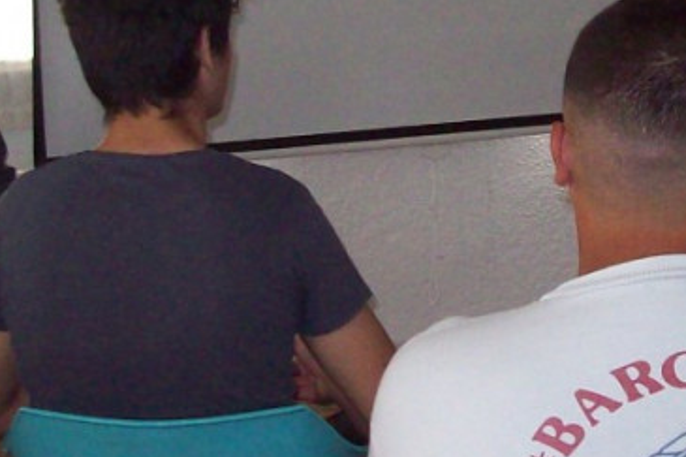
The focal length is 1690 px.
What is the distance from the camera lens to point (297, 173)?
413cm

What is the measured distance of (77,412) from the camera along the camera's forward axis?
76.2 inches

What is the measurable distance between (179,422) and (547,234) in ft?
9.05

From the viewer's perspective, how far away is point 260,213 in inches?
74.5

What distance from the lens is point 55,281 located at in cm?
189

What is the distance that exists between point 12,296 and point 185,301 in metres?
0.21

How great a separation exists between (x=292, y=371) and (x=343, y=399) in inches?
3.3

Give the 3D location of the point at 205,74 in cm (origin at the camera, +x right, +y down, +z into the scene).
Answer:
(-17, -19, 203)

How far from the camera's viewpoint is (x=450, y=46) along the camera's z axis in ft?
13.3

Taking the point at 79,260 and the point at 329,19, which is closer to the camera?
the point at 79,260

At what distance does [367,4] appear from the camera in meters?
3.99

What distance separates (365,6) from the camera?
13.1ft

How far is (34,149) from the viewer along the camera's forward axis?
3.78m

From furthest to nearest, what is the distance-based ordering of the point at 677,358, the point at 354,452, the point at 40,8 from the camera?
the point at 40,8
the point at 354,452
the point at 677,358

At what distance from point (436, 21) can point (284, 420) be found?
242cm

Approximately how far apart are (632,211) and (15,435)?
2.25 ft

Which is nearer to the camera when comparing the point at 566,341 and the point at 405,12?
the point at 566,341

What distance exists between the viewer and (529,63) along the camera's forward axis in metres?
4.12

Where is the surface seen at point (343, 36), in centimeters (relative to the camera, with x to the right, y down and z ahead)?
(0, -45, 398)

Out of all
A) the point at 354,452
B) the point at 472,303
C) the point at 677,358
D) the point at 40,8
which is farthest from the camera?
the point at 472,303

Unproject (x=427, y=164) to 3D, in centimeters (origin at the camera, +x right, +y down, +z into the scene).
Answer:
(21, -16, 425)

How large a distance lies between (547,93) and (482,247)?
45cm

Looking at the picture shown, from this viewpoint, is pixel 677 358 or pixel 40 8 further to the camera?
pixel 40 8
